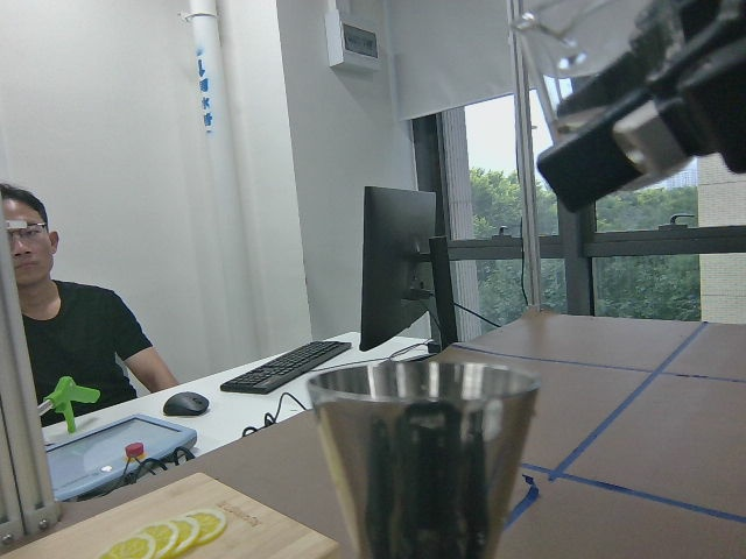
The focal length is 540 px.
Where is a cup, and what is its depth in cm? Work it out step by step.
Pixel: (438, 501)
Endpoints: (326, 460), (519, 460)
Span in pixels = 519 - 326 = 193 px
Actual span ≈ 8.7 cm
Depth = focal length * actual span / span in pixels = 540 * 8.7 / 193 = 24.3 cm
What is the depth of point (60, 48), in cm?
236.0
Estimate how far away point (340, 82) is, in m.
2.734
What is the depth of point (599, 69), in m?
0.188
